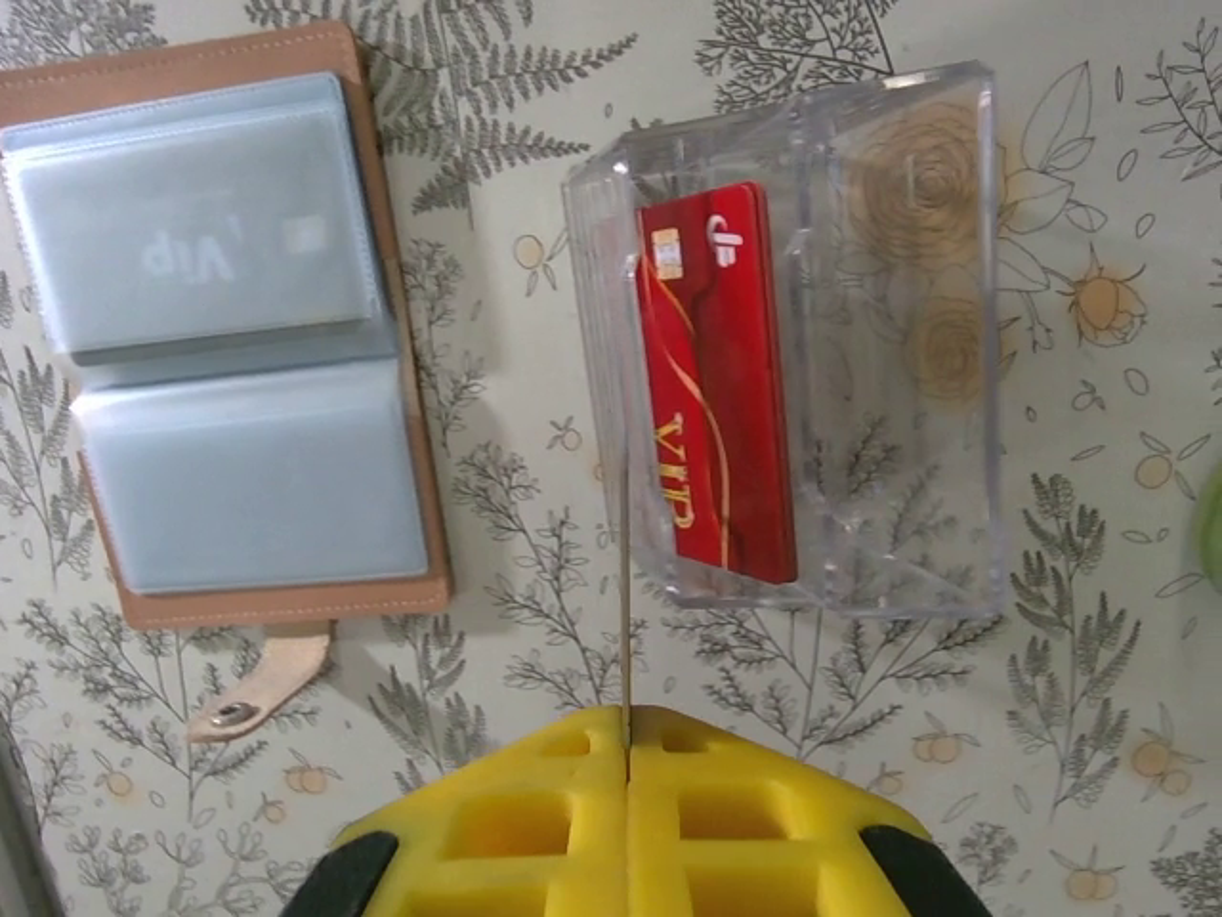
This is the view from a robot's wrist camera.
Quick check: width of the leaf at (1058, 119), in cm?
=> Probably around 1.4 cm.
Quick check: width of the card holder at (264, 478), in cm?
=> Probably around 6.3 cm.
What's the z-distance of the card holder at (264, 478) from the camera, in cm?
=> 21.1 cm or so.
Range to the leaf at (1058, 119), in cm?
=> It's roughly 18.1 cm from the lens.
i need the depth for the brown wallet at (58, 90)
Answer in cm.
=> The camera is 19.6 cm from the brown wallet at (58, 90).
